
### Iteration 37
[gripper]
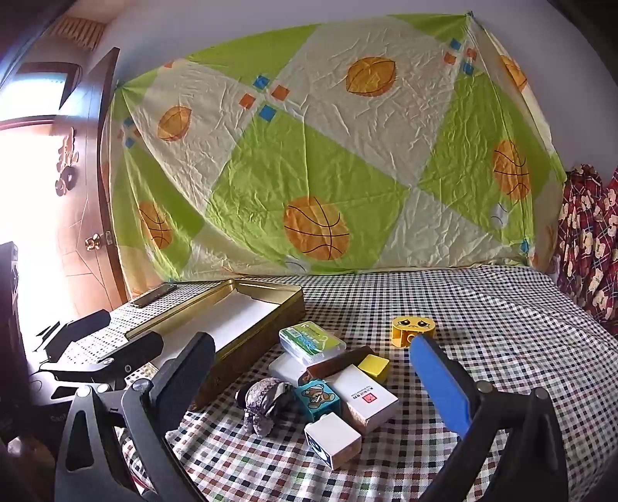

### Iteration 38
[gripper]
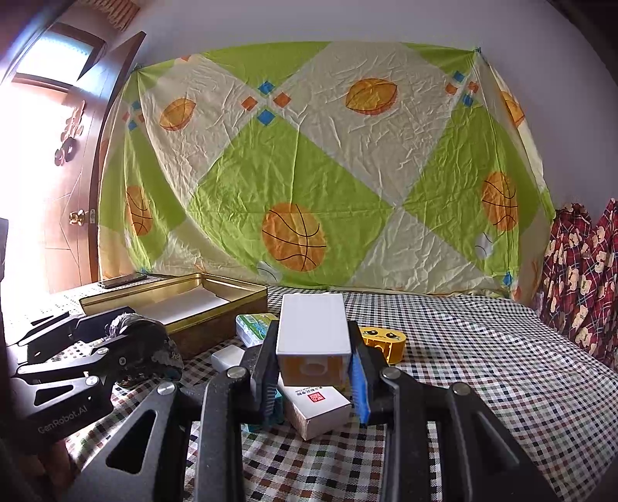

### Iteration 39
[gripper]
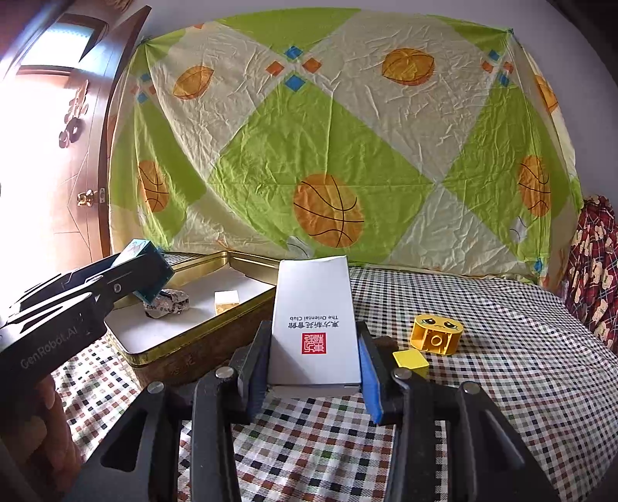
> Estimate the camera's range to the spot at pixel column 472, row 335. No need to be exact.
The camera is 259 mm from the spot at pixel column 472, row 335.
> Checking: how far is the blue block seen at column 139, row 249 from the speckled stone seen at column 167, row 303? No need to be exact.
It's about 174 mm.
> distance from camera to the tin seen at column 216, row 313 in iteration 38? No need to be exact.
The camera is 282 mm from the tin seen at column 216, row 313 in iteration 38.
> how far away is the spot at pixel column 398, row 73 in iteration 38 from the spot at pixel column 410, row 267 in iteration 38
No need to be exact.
Around 520 mm.
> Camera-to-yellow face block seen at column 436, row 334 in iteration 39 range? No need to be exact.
Approximately 233 mm.
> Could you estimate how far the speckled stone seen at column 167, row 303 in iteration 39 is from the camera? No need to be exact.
The camera is 269 mm from the speckled stone seen at column 167, row 303 in iteration 39.
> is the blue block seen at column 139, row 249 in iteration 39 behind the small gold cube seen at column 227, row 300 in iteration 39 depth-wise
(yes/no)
No
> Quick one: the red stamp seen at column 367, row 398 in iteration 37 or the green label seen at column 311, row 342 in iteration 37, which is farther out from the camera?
The green label is further.
